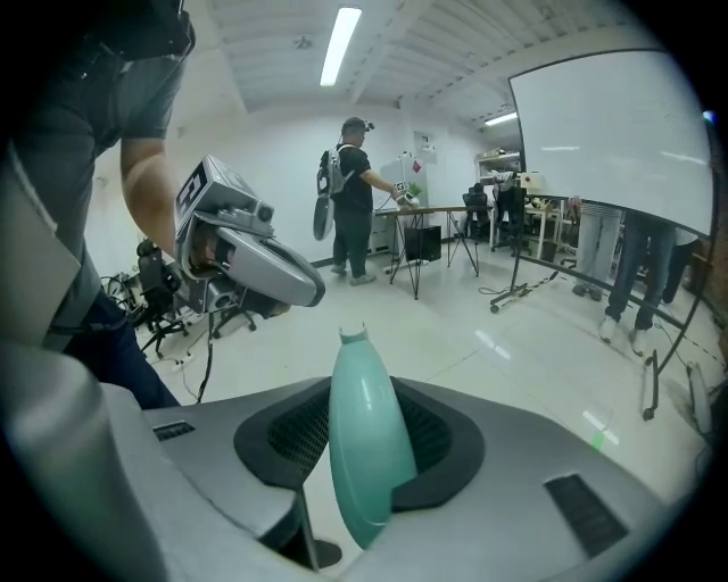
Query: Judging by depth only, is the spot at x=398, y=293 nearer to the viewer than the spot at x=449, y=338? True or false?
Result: False
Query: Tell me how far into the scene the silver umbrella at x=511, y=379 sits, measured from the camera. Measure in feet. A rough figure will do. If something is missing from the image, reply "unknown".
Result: unknown
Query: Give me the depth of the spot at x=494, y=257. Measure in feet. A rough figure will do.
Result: 9 feet
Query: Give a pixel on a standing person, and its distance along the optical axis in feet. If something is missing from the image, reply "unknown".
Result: x=355, y=192, 6 feet
